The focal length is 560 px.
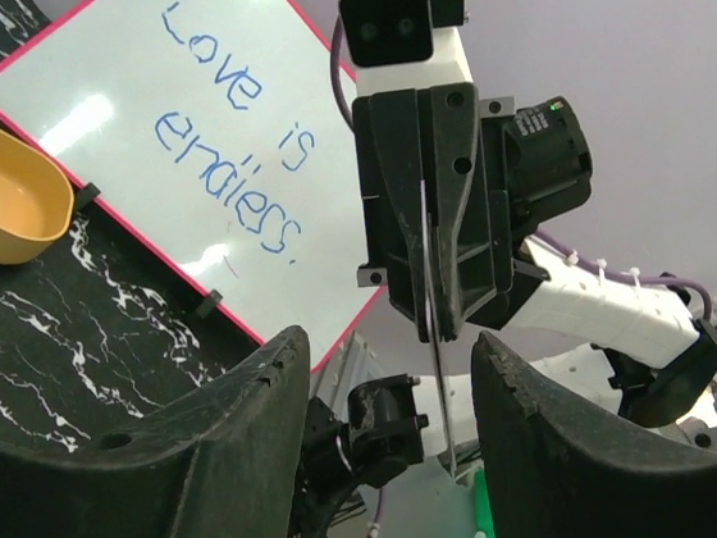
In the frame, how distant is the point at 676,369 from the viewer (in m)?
0.464

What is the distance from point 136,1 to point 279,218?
0.812 ft

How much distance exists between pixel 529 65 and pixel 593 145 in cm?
13.0

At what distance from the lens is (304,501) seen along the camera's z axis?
541 millimetres

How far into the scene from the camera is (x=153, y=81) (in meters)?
0.550

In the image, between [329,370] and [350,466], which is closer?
[350,466]

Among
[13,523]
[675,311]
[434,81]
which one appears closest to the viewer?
[13,523]

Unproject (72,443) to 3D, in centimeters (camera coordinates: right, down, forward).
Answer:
(-20.5, 12.6, 40.8)

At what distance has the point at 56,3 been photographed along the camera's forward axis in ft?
2.267

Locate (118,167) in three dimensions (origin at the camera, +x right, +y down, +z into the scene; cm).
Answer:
(-22.6, -9.6, 53.9)

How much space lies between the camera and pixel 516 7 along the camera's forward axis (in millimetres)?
623

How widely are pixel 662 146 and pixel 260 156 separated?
1.611ft

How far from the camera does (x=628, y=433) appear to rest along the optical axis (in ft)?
0.243

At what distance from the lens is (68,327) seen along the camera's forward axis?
46.0 cm

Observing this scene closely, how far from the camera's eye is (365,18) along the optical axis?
10.20 inches

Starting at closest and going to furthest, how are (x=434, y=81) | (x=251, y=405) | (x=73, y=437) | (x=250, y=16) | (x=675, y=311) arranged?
(x=251, y=405), (x=434, y=81), (x=73, y=437), (x=675, y=311), (x=250, y=16)

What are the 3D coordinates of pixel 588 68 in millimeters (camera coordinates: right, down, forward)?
(274, -239, 639)

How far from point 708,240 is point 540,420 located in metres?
0.775

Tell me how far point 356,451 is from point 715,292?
1.860 feet

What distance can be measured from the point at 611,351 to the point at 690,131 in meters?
0.336

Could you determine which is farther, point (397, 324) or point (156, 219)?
point (397, 324)

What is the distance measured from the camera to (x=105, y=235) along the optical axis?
0.552m

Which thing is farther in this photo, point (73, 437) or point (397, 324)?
point (397, 324)
